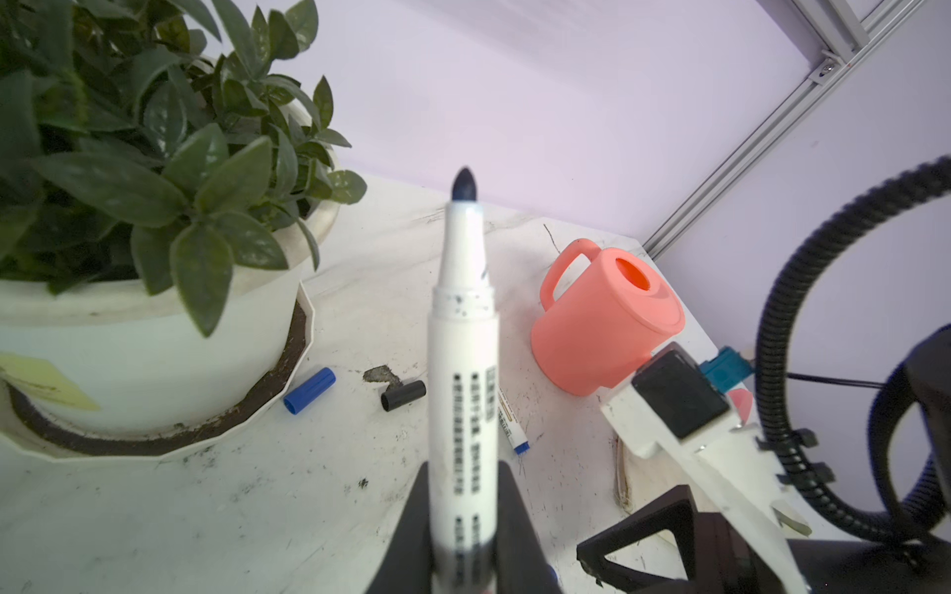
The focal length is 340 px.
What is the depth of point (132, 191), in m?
0.078
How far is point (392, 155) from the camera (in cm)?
42.8
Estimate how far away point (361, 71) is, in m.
0.353
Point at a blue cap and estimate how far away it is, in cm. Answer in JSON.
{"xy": [315, 386], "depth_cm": 23.5}
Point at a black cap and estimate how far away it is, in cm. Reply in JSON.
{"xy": [397, 397], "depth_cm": 25.8}
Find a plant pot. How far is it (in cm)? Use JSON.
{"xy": [107, 357], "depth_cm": 12.8}
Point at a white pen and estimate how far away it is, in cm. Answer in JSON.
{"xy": [463, 493], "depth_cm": 5.7}
